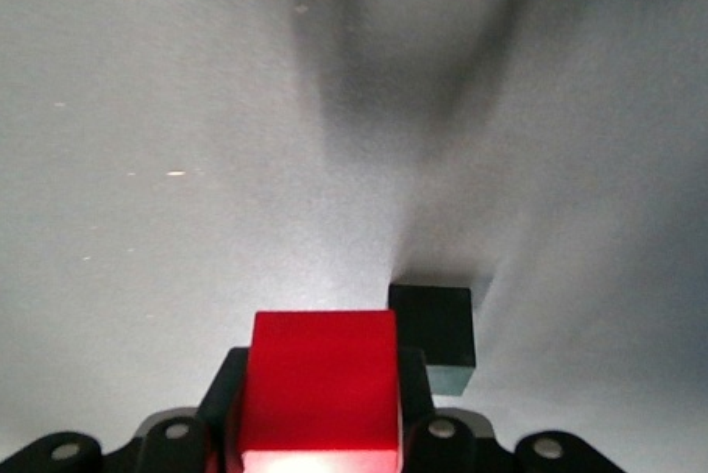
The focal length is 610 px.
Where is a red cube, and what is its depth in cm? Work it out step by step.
Pixel: (322, 386)
Opposite edges: (244, 404), (398, 404)
Size in the image = 398 - 244 = 154 px
True size ≈ 3.3 cm
Distance = focal length * true size / size in the image = 610 * 3.3 / 154 = 13.1 cm
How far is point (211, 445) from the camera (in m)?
0.118
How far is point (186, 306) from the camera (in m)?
0.274
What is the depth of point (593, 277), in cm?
24.1
